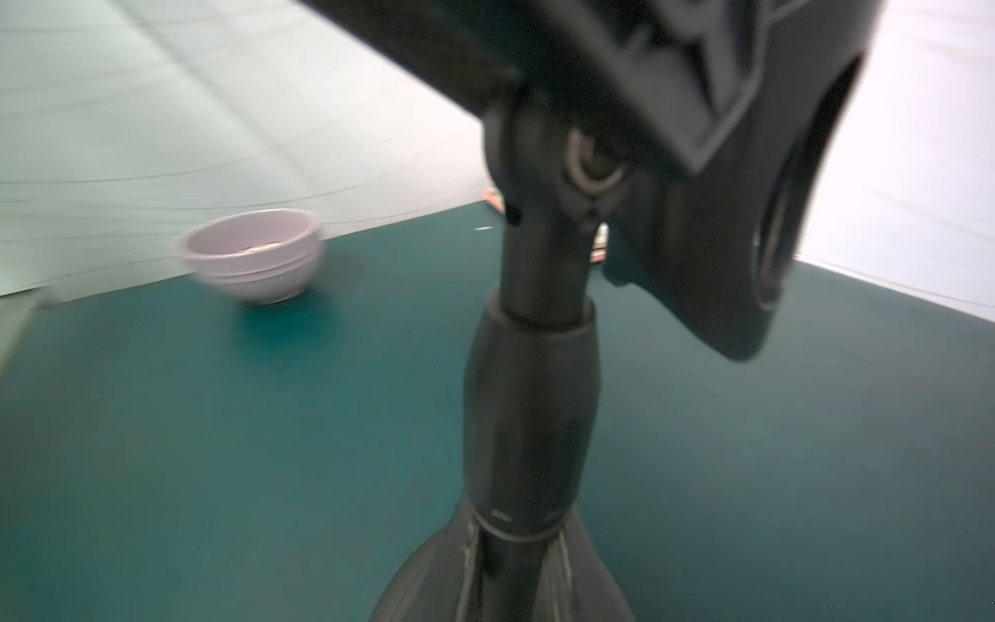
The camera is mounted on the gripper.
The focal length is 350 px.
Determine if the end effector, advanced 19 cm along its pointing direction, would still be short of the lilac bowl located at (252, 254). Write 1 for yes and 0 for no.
1
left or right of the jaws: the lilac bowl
Left.
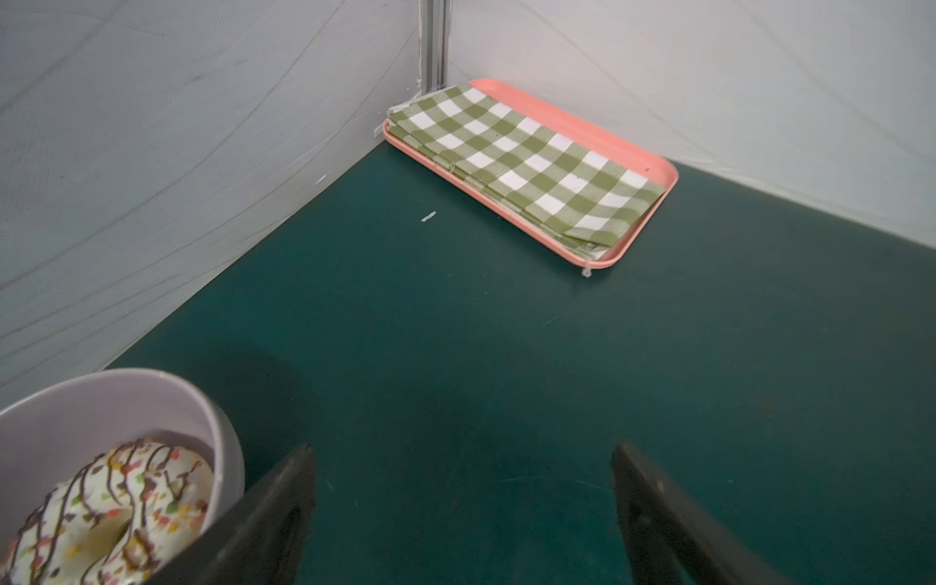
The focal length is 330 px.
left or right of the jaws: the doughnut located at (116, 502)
Left.
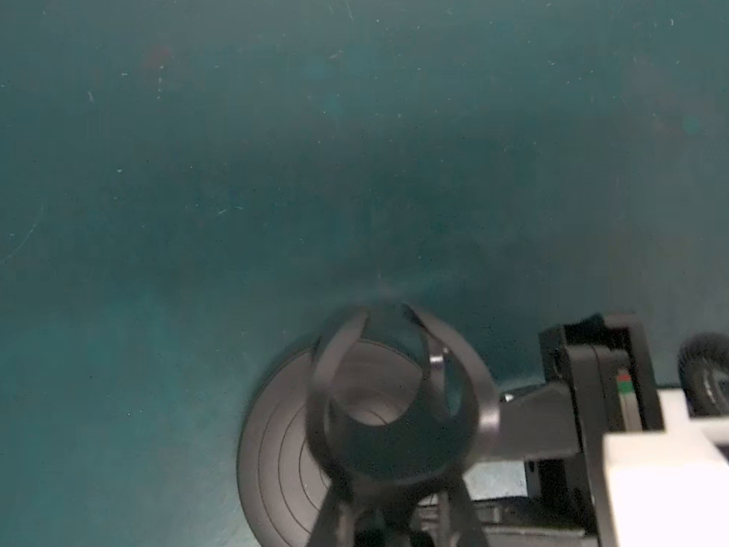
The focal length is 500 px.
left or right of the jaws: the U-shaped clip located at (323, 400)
Left.
